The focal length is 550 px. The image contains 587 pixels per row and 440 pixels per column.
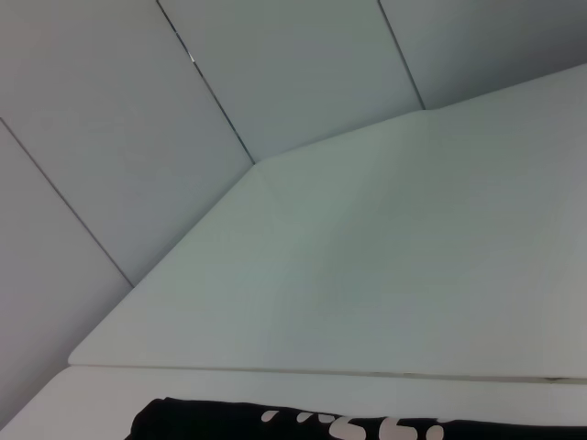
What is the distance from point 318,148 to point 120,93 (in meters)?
0.37

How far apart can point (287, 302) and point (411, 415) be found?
252mm

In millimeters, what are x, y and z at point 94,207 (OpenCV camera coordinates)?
(-338, -24, 925)

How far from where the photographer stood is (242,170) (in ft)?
3.83

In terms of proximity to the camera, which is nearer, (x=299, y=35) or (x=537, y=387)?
(x=537, y=387)

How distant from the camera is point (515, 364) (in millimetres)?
403

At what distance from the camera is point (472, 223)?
58.6 cm

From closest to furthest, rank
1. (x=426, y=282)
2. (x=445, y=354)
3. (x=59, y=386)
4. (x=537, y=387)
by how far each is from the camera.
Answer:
(x=537, y=387), (x=445, y=354), (x=426, y=282), (x=59, y=386)

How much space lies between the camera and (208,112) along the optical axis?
3.651ft

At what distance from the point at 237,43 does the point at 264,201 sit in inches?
11.95

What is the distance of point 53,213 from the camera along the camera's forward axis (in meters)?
0.88

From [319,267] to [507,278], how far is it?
0.24 m

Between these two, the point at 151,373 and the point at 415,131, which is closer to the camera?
the point at 151,373

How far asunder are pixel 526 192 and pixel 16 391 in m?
0.75

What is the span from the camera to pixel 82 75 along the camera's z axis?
92.0cm

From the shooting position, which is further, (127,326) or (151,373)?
(127,326)

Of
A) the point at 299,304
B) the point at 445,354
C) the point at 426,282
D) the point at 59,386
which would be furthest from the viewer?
the point at 59,386

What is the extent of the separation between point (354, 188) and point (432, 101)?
0.801 feet

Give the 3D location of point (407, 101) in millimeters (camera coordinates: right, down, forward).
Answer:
(187, -209, 960)

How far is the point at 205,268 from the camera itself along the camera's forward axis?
84.8 cm

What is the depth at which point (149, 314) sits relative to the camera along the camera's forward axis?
2.651 ft

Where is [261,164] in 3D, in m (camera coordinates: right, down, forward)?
(-0.078, -0.121, 1.157)

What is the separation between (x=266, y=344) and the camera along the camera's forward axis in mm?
587
